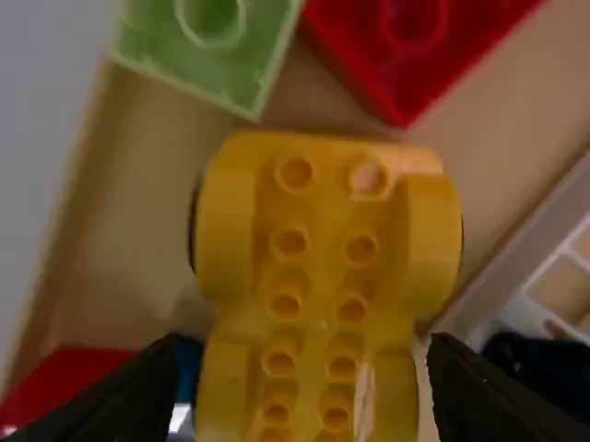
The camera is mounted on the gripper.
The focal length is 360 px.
Q1. Lateral offset direction of the pale green block at pixel [207, 55] relative to the TCP: left or right?
A1. left

Q2. Can you tell how far the pale green block at pixel [207, 55] is from the camera? Roughly is fine.
A2. about 73mm

Q3. Do the fingers need to come up or go down in the wrist cam's view to aim at the pale green block at pixel [207, 55]?
A3. up

